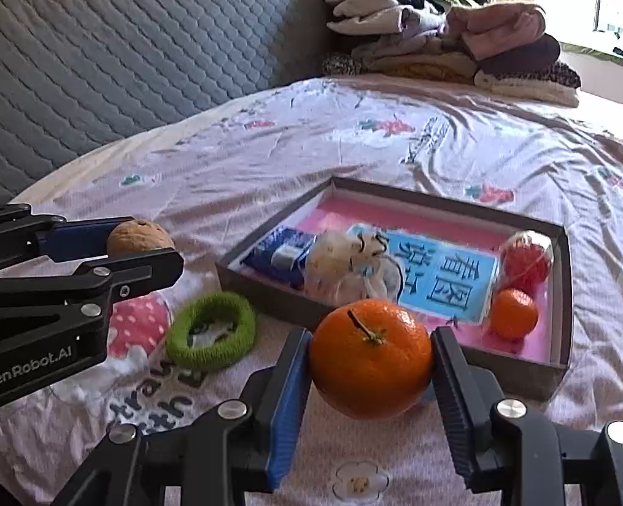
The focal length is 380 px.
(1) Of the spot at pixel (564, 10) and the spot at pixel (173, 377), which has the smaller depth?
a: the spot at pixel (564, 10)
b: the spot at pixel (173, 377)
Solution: b
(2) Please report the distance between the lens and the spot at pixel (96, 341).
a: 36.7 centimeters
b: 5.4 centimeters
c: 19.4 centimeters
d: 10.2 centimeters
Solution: d
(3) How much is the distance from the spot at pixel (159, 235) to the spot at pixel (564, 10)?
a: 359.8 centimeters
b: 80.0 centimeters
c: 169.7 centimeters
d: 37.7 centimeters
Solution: a
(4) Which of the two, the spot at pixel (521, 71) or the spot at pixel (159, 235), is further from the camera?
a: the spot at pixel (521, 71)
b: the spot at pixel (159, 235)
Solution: a
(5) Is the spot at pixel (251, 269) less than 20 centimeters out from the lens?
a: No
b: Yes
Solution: a
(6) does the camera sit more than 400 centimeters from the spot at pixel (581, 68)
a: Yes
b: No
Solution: b
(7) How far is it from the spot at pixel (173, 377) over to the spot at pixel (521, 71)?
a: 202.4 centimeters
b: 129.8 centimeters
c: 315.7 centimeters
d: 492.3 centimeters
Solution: b
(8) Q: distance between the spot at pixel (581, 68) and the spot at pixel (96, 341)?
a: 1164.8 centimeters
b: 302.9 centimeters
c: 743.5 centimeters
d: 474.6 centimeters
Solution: b
